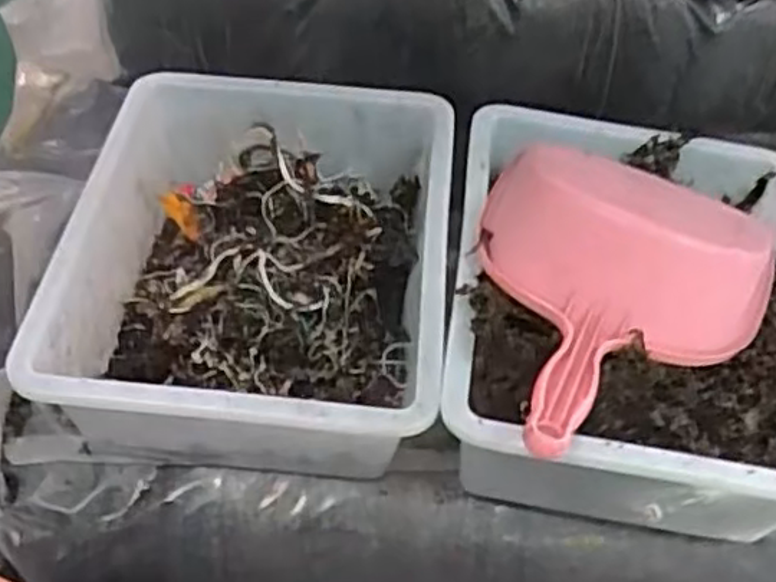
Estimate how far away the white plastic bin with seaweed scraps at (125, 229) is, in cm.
69.5
